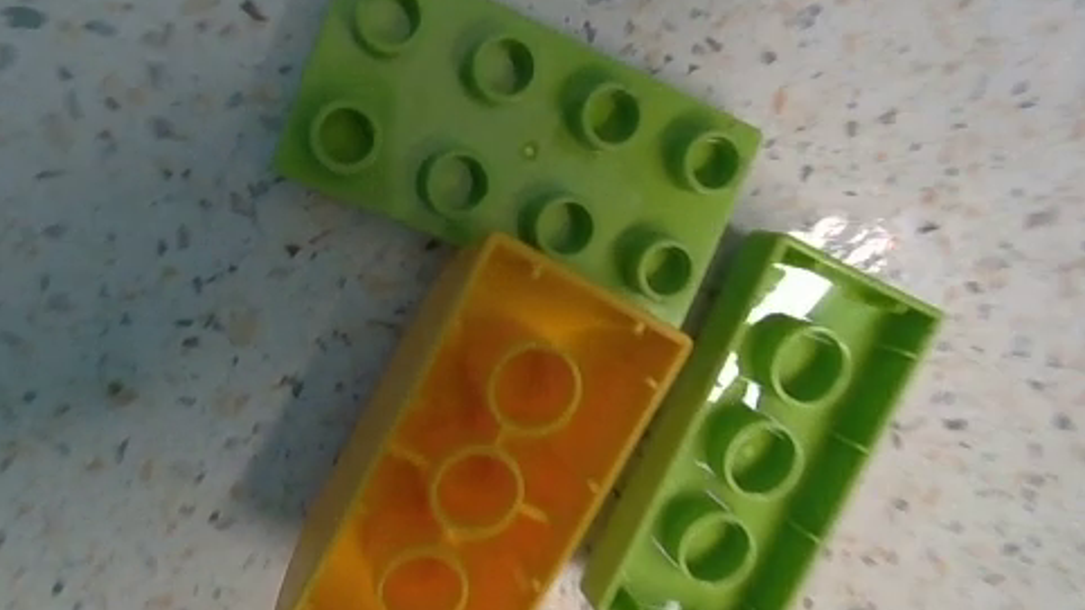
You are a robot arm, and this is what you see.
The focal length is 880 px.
* **the green brick near [449, 115] major axis length:** 63 mm
* **the green brick near [449, 115] distance from viewpoint:** 117 mm
* **estimated width of the green brick near [449, 115]:** 30 mm
